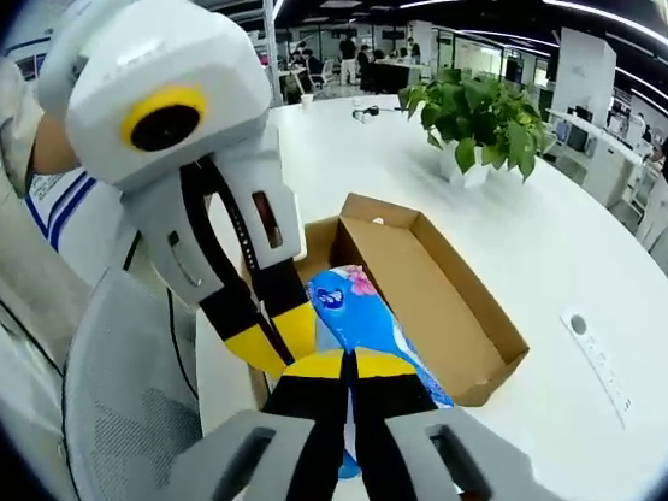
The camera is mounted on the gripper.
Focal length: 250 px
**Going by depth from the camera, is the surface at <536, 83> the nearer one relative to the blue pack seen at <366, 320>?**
No.

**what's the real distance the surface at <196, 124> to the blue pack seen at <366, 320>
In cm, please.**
roughly 11.8 centimeters

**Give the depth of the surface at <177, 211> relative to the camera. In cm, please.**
Around 9.5 centimeters.

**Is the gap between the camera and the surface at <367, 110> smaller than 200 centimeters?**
Yes.

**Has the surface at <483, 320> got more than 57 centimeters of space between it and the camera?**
No.

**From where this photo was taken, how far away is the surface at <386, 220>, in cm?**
41.6 centimeters, roughly.

